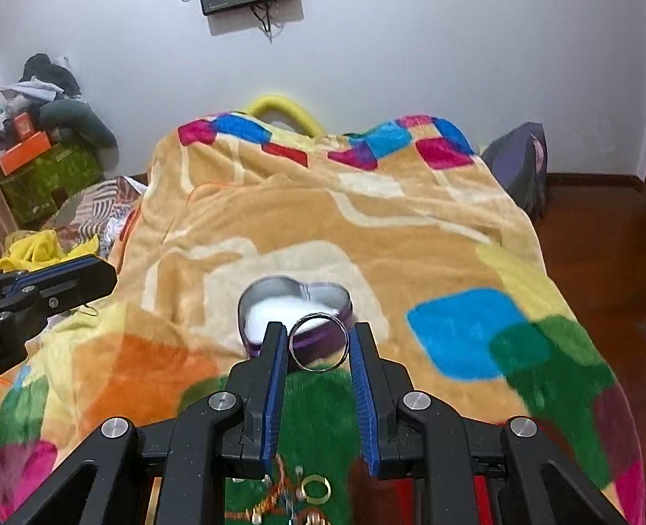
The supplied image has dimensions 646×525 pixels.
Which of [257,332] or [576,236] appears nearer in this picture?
[257,332]

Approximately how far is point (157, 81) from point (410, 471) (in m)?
1.79

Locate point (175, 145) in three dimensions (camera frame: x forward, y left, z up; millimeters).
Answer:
(718, 332, 262)

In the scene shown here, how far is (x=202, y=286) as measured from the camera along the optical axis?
0.37 metres

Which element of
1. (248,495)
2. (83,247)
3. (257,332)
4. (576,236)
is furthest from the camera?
(576,236)

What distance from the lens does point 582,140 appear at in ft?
4.53

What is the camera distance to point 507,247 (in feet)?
1.67

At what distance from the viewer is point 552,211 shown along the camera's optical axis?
55.12 inches

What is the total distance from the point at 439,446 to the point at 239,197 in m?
0.45

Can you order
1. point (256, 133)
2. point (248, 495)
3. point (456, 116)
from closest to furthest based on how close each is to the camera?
point (248, 495) → point (256, 133) → point (456, 116)

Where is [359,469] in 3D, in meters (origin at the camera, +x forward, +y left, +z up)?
(0.197, -0.024, -0.132)

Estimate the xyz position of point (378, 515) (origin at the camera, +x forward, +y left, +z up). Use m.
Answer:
(0.170, -0.034, -0.151)

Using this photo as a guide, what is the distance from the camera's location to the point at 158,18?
1189 mm

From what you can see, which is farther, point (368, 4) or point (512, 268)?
point (368, 4)

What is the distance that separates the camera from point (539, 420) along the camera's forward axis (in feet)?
0.64

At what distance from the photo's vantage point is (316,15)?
3.906 ft

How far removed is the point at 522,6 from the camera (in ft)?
3.39

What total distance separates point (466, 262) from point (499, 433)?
0.30 metres

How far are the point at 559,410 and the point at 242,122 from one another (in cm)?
84.2

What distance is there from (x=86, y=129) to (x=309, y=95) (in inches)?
45.01

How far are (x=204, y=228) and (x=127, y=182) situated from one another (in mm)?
804

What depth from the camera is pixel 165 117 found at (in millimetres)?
1505

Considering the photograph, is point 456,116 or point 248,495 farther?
point 456,116
